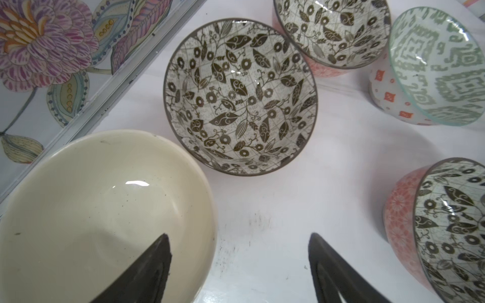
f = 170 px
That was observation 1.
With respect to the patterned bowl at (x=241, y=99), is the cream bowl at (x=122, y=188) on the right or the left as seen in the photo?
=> Left.
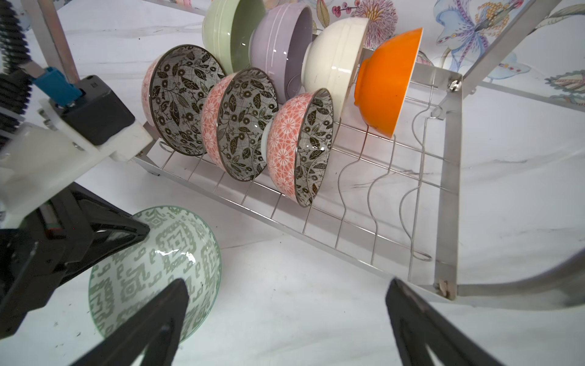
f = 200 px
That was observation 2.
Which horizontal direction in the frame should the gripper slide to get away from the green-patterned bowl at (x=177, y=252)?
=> Right.
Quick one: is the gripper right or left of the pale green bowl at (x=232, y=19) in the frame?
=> Right.
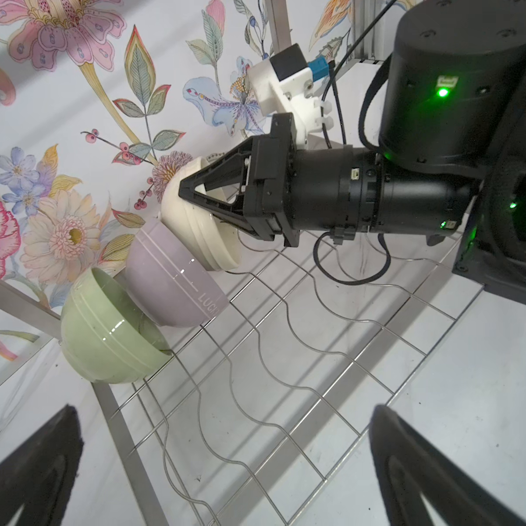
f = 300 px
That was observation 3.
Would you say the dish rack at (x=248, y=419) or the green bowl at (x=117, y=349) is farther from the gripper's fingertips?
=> The dish rack.
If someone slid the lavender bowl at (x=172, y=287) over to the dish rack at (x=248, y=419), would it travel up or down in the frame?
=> Down.
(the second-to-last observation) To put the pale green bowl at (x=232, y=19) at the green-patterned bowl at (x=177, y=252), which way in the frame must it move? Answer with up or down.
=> Down.
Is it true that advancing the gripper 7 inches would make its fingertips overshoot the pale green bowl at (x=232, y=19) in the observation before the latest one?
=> Nope.
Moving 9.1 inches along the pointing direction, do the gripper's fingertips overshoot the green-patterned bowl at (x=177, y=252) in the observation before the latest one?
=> Yep.
